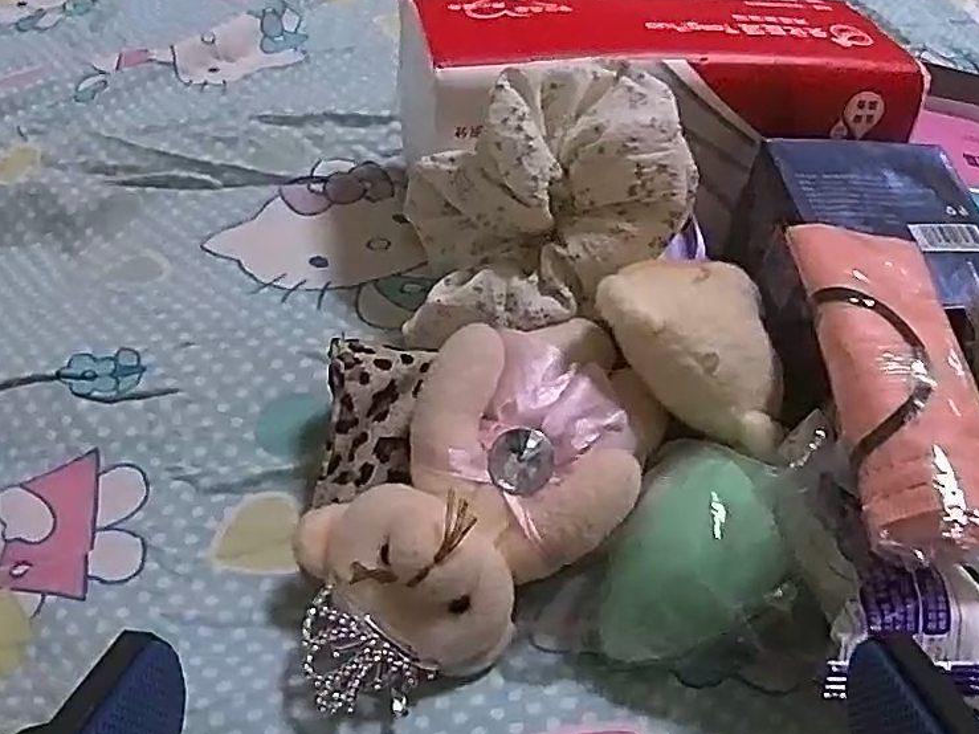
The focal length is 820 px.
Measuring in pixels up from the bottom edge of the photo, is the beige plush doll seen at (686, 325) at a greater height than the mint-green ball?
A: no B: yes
B
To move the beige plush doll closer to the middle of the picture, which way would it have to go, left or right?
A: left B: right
A
